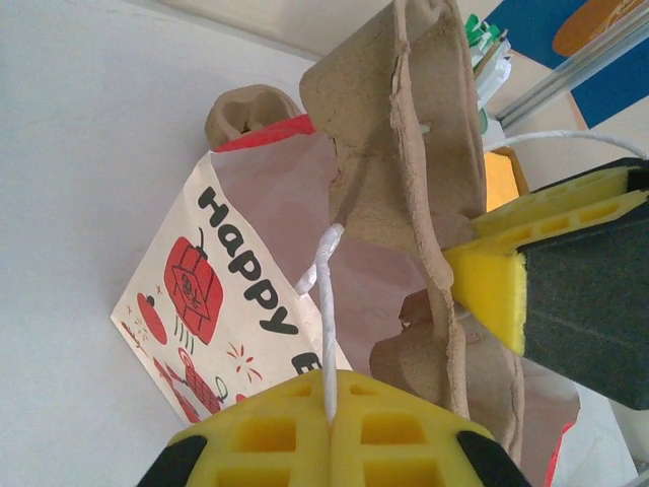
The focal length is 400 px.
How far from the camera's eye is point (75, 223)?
35.9cm

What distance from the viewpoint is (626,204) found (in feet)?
0.365

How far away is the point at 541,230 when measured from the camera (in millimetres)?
123

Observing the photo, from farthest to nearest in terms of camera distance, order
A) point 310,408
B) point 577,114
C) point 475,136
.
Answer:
point 577,114, point 475,136, point 310,408

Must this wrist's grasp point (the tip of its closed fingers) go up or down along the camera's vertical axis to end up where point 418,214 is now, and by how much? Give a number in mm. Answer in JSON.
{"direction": "up", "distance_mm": 42}

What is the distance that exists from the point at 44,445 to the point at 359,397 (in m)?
0.323

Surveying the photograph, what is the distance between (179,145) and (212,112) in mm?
74

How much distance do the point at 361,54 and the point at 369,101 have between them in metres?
0.013

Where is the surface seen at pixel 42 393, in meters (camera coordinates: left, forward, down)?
(0.216, 0.300, 0.114)

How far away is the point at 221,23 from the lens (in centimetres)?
57.4

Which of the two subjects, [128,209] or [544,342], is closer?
[544,342]

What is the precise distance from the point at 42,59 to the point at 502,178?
2.230ft

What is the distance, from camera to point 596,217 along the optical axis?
0.113 metres

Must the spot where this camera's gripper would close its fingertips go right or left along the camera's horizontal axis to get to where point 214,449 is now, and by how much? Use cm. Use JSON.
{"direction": "left", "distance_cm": 1.8}

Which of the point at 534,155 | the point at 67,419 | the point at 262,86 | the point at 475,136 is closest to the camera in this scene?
the point at 475,136

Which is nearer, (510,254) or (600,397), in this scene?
(510,254)

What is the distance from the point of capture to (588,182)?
148 mm

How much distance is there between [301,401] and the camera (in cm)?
7.6

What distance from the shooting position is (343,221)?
143mm

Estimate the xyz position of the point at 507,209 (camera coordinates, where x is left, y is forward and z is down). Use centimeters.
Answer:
(-7.5, 16.3, -1.4)

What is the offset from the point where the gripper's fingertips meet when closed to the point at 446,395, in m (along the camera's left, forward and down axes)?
(-0.040, 0.041, 0.017)

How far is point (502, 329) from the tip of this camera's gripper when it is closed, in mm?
63

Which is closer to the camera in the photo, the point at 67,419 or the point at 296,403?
the point at 296,403

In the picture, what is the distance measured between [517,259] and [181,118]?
0.438 metres

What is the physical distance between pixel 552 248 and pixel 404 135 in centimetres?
5.2

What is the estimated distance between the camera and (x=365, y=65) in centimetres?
11.3

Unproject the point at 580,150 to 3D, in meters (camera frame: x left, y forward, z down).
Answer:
(-0.519, 0.802, -0.187)
